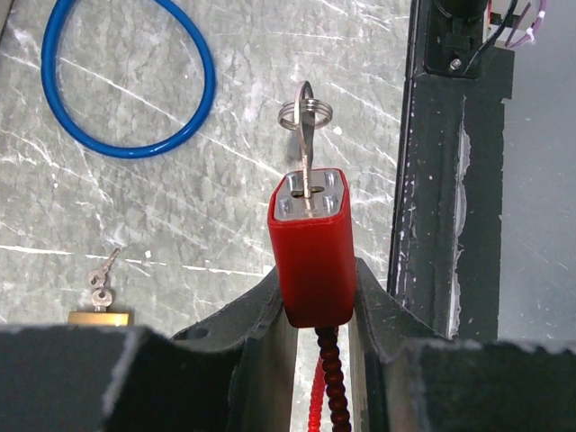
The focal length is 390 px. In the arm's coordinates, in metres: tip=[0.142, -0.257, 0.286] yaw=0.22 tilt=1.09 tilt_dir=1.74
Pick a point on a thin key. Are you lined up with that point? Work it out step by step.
Thin key: at (96, 278)
Going straight down, the gripper lands at: (327, 264)
Offset right in the picture ~ -0.220 m
Offset up in the picture ~ 0.003 m
Picture right, in the arm's axes = (cos(yaw), sin(yaw)) = (cos(0.22), sin(0.22)) = (0.976, 0.218)
Picture up, in the arm's axes = (-sin(yaw), cos(yaw)) = (-0.218, 0.976)
Move = offset right * picture right + offset up * picture up = -0.220 * (0.976, 0.218) + 0.003 * (-0.218, 0.976) = (-0.215, -0.045) m
Target = tip + move = (0.142, -0.257) + (-0.215, -0.045) = (-0.073, -0.302) m
Length of the move = sqrt((-0.215)**2 + (-0.045)**2) = 0.220 m
Lined up (within 0.02 m)? 0.220 >= 0.02, so no
